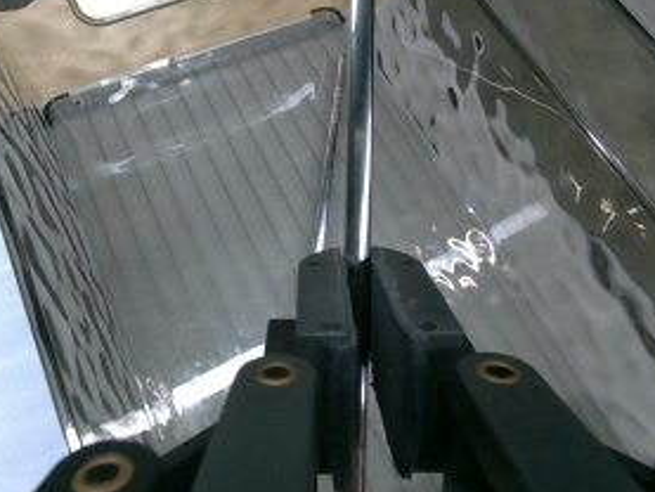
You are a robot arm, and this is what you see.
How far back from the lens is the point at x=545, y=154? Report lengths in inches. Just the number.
6.5

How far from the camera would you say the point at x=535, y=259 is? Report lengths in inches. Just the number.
7.4

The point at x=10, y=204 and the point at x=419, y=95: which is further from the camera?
point at x=419, y=95

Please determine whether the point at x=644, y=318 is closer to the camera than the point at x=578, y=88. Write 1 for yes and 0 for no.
1

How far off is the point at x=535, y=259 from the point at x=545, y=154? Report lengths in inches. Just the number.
1.7

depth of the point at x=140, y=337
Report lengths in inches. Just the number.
7.3

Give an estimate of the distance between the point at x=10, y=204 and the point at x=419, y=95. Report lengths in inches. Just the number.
6.2

